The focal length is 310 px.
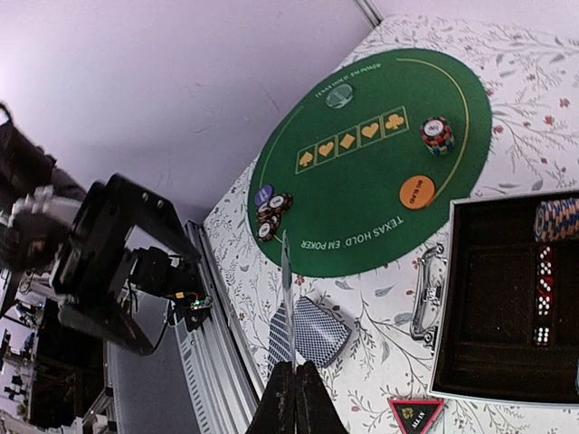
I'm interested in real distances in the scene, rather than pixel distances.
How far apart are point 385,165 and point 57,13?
69.9 cm

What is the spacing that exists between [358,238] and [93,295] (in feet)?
1.061

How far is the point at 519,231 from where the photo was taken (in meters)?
0.261

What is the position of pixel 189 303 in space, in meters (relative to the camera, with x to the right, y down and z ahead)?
(-0.200, 0.174, 0.572)

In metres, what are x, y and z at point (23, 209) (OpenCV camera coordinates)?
(-0.165, -0.004, 0.141)

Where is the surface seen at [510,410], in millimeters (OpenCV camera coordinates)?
(203, 180, 195)

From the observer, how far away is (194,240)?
2.363ft

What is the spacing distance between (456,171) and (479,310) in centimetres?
17.8

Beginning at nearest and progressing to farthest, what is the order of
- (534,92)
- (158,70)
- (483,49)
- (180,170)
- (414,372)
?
(414,372) < (534,92) < (483,49) < (158,70) < (180,170)

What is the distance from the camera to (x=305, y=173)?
1.818 ft

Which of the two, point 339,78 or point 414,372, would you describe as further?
point 339,78

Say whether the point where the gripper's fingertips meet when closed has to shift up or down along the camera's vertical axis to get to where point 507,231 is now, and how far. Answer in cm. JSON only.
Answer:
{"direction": "up", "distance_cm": 3.5}

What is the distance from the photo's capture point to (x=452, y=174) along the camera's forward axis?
0.353 meters

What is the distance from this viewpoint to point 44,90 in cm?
47.5

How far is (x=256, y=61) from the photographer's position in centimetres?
64.8

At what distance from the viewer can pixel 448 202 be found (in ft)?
1.123

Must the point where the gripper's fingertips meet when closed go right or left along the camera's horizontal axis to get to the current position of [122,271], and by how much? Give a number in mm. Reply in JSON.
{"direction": "left", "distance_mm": 149}

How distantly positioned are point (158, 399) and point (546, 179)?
0.763 metres

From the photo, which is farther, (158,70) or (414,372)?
(158,70)

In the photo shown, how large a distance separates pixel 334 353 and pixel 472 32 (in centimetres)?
57.7

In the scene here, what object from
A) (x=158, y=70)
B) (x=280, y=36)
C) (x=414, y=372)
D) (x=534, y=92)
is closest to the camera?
(x=414, y=372)

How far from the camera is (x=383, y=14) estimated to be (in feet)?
2.129

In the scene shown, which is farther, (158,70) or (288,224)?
(158,70)

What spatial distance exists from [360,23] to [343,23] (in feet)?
0.172

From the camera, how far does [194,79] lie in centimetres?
61.4

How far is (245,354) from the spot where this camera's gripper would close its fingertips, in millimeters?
399

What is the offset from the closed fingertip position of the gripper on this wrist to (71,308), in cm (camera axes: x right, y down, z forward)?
(-16.3, 1.6, 8.8)
